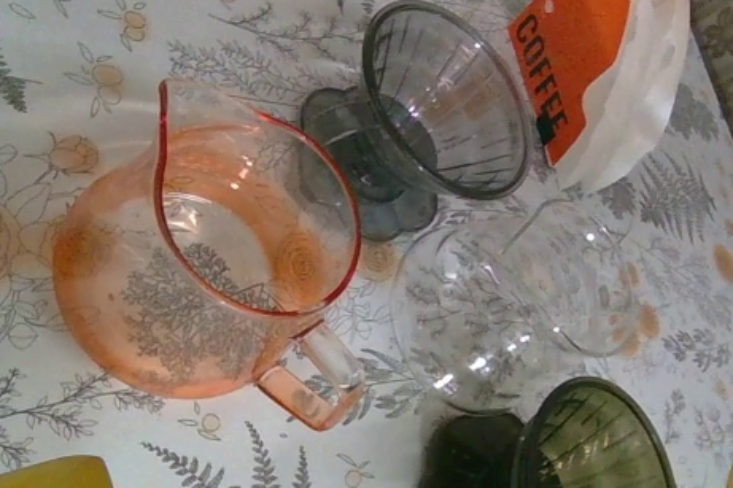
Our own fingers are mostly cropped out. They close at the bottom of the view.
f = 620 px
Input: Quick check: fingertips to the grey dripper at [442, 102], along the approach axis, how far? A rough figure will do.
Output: 11 in
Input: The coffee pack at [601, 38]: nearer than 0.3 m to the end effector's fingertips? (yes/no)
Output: No
